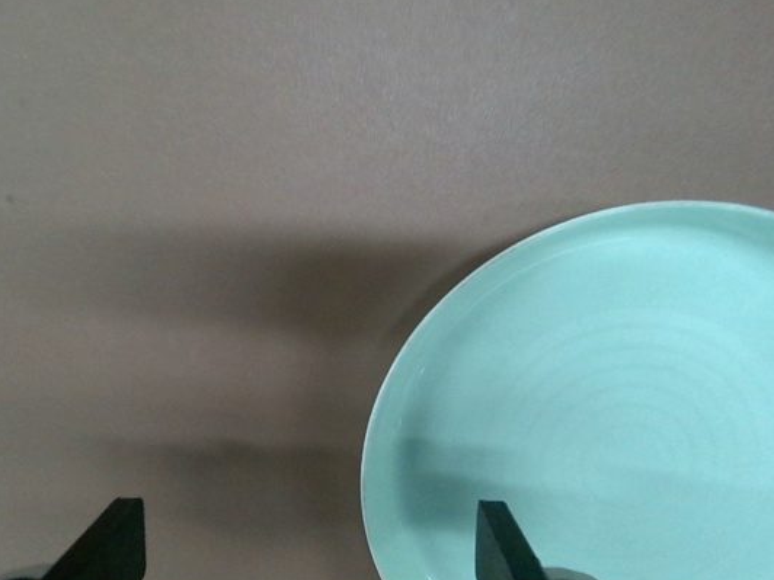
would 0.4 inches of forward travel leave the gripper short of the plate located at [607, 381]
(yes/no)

Yes

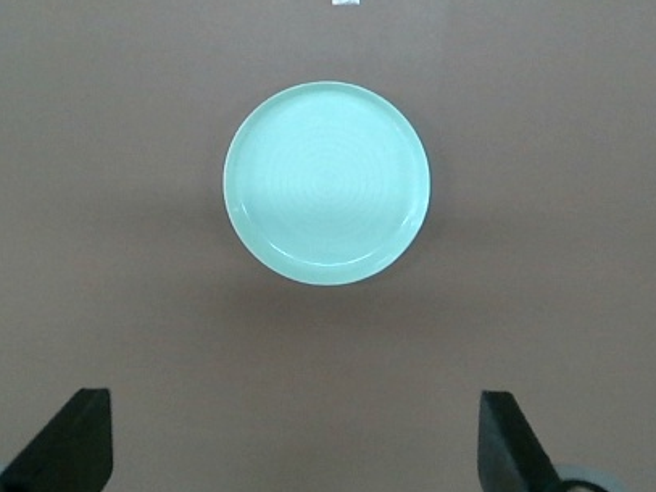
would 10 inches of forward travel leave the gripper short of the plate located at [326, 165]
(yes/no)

Yes

